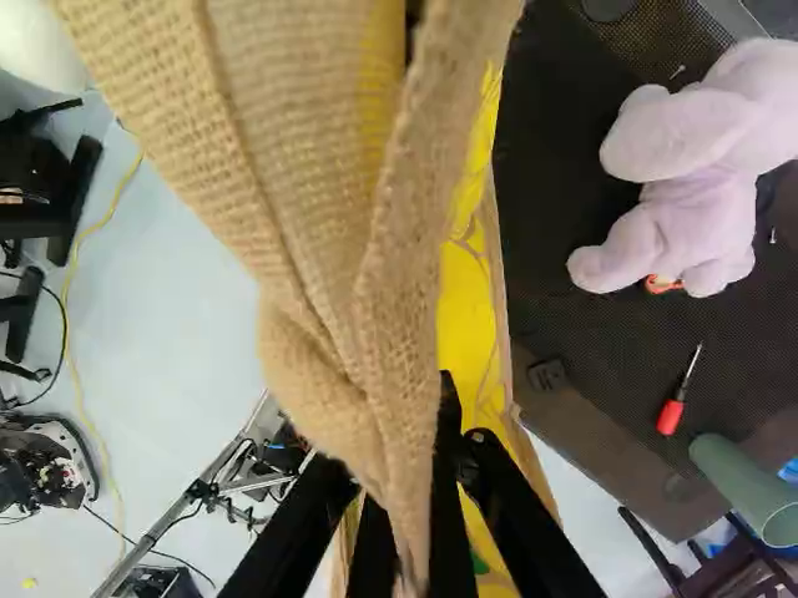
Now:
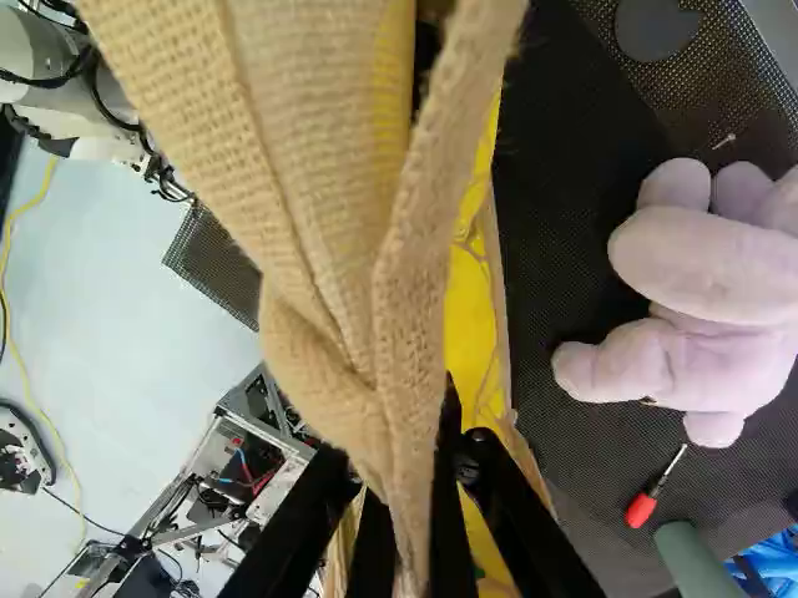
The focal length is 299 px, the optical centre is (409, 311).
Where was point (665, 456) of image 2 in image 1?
[683, 356]
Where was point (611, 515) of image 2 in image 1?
[644, 428]
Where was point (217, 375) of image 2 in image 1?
[257, 374]
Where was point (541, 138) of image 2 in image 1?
[538, 84]
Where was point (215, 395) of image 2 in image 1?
[254, 394]
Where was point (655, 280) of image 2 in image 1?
[635, 162]
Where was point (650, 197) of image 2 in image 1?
[626, 114]
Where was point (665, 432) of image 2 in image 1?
[677, 328]
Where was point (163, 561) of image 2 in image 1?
[197, 580]
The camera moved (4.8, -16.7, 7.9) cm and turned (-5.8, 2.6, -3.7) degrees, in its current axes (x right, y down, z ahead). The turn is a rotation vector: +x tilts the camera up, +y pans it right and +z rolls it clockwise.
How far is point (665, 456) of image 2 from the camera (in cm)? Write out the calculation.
Match in image 1: (683, 356)
Lens distortion: small
With the camera's turn undone = (683, 356) rotated by (5.8, -2.6, 3.7) degrees = (654, 340)
Disparity in y = 340 - 456 = -116 px
Pixels from centre = 340 - 311 = 29 px
Depth = (focal length * move down - pixels from centre * move ahead) / disparity = (299 * (-16.7) - 29 * 7.9) / (-116) = (-4993.3 - 229.1) / (-116) = -5222.4 / (-116) = 45.0 cm
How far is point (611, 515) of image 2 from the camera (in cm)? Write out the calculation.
Match in image 1: (644, 428)
Lens distortion: small
With the camera's turn undone = (644, 428) rotated by (5.8, -2.6, 3.7) degrees = (609, 404)
Disparity in y = 404 - 515 = -111 px
Pixels from centre = 404 - 311 = 93 px
Depth = (focal length * move down - pixels from centre * move ahead) / disparity = (299 * (-16.7) - 93 * 7.9) / (-111) = (-4993.3 - 734.7) / (-111) = -5728 / (-111) = 51.6 cm
